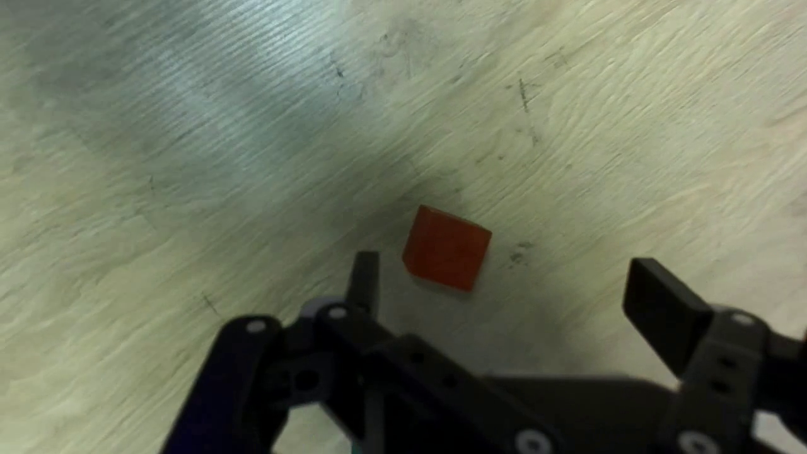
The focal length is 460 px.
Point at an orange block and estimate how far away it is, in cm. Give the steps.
Position in the image: (447, 248)
Edge pixels: (407, 238), (482, 265)
Size in pixels = √((482 - 407)² + (265 - 238)²) = 80 px
Real size ≈ 5.3 cm
Depth = focal length · real size / size in pixels = 460 · 5.3 / 80 = 30.5 cm
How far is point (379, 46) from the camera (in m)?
0.28
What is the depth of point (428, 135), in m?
0.30
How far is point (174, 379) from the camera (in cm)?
28.7
